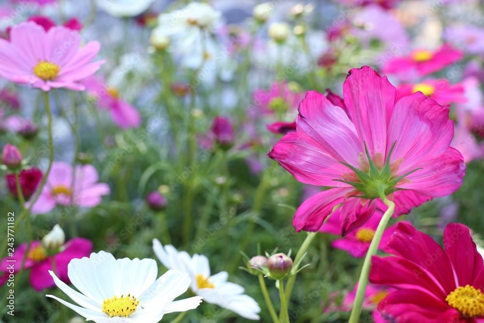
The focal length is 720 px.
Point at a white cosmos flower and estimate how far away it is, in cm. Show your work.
Position in the image: (208, 281)
Opposite edges: (153, 242), (259, 318)
Span in the image = √((259 - 153)² + (318 - 242)²) = 130 px
Real span ≈ 6.3 cm
Depth = focal length × real span / span in the image = 720 × 6.3 / 130 = 34.9 cm
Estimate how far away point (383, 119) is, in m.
0.28
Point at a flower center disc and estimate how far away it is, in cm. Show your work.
Position in the image: (120, 306)
Opposite edges: (102, 308), (139, 303)
Span in the image = √((139 - 102)² + (308 - 303)²) = 37 px
Real span ≈ 1.5 cm
Depth = focal length × real span / span in the image = 720 × 1.5 / 37 = 29.2 cm
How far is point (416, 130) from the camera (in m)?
0.28
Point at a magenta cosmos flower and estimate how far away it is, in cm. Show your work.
Position in the image: (369, 152)
Opposite edges: (271, 158), (451, 137)
Span in the image = √((451 - 271)² + (158 - 137)²) = 181 px
Real span ≈ 7.1 cm
Depth = focal length × real span / span in the image = 720 × 7.1 / 181 = 28.2 cm
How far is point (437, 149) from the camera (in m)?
0.28
